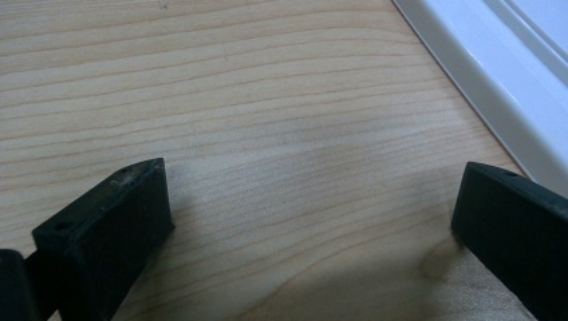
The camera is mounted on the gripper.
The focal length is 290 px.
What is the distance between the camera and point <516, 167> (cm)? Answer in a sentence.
That's 10.4 cm.
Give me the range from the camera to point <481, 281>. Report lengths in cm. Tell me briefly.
Approximately 8.9 cm.
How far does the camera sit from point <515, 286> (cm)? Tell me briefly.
6.7 cm.
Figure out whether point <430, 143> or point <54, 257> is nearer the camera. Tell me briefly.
Point <54, 257>, I think.
